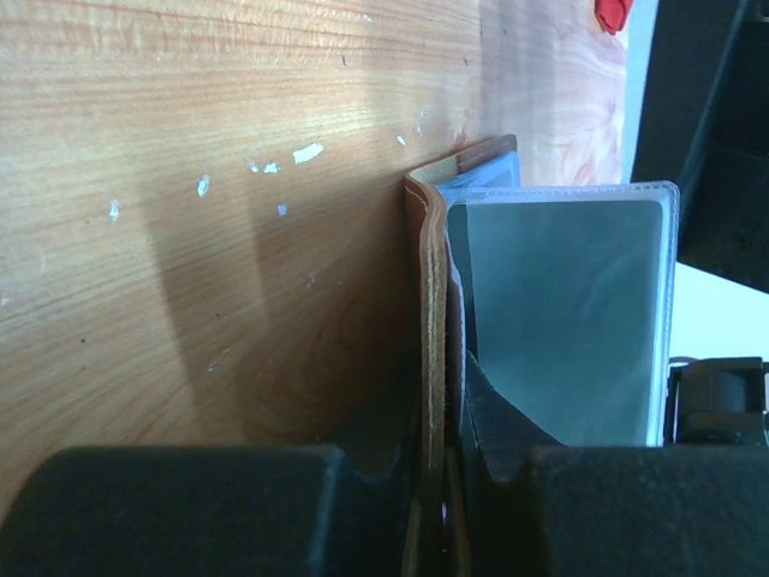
The gripper tips — how far from the grey-blue pockets @ (x=565, y=301)?
a: 3.8 cm b: 12.4 cm c: 6.9 cm
a
